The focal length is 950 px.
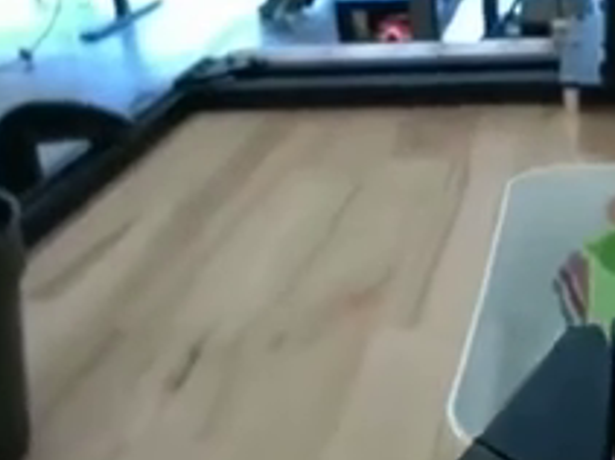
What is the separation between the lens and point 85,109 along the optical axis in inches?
27.58

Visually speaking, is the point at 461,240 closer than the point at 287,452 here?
No

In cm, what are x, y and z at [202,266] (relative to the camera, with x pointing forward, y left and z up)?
(55.8, 5.5, -2.0)

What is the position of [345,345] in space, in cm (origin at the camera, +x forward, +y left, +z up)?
(46.0, -2.0, -5.5)

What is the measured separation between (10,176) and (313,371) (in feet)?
1.187

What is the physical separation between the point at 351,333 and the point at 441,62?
0.387 meters

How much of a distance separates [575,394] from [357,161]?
0.600 metres

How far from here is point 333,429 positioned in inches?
15.76

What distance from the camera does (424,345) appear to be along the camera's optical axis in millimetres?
448

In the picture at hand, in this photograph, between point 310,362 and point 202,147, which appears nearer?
point 310,362

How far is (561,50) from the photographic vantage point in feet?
2.455

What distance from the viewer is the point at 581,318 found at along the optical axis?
0.325 m

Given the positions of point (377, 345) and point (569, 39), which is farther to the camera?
point (569, 39)

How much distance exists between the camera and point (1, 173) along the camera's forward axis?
72.2 cm

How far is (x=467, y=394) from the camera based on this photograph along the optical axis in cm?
28.8

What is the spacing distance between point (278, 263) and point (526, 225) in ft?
0.632

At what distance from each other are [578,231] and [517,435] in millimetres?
344

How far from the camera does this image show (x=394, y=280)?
1.663ft

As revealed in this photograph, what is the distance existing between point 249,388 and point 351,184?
230mm

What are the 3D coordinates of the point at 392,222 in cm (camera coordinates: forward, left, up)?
(57.7, -5.3, 0.4)

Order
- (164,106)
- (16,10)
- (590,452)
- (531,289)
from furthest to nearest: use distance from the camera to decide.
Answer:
(16,10) → (164,106) → (531,289) → (590,452)

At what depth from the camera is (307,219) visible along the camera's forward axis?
0.598 m

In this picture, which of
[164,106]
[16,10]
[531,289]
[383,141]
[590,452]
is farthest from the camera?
[16,10]
